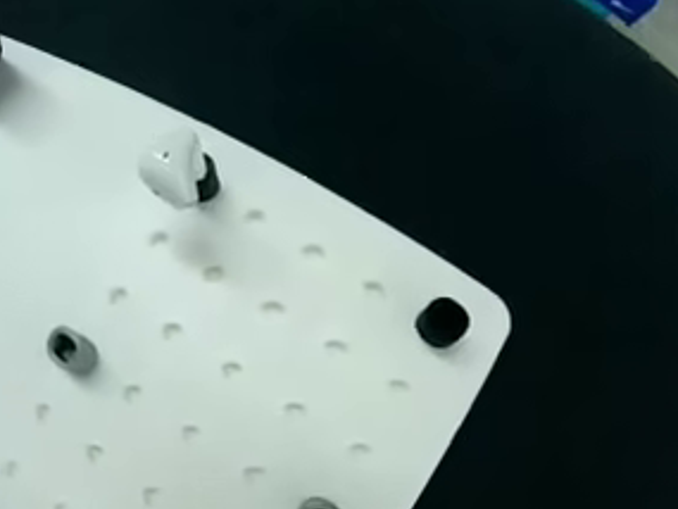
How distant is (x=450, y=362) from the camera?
13.4 centimetres

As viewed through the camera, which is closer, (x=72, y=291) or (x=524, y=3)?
(x=72, y=291)

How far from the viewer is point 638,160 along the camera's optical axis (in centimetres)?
18.1

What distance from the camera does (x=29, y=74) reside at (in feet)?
0.523

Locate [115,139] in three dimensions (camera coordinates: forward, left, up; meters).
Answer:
(0.151, 0.072, 0.040)

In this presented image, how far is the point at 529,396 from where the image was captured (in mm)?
140

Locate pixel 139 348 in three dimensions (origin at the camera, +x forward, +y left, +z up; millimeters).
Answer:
(127, 55, -24)

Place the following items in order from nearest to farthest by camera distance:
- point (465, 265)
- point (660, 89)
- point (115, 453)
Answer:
point (115, 453) < point (465, 265) < point (660, 89)

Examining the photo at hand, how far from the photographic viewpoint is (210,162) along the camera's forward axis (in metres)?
0.137

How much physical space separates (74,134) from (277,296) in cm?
9.1

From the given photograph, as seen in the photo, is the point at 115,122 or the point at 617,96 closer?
the point at 115,122

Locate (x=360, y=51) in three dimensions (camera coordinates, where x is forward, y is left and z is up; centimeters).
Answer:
(18.2, -0.9, 7.9)

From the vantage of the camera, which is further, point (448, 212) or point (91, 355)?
point (448, 212)

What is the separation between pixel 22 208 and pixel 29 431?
71 millimetres

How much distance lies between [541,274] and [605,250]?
0.031 meters

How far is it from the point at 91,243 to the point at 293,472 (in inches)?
3.48

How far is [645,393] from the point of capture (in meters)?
0.145

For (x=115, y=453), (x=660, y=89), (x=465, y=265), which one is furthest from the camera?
(x=660, y=89)

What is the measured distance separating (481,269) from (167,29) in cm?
14.9

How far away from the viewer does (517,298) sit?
0.151m

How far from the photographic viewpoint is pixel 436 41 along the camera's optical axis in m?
0.189

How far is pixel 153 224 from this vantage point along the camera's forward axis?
0.461 ft

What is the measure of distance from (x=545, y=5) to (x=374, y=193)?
0.148 metres
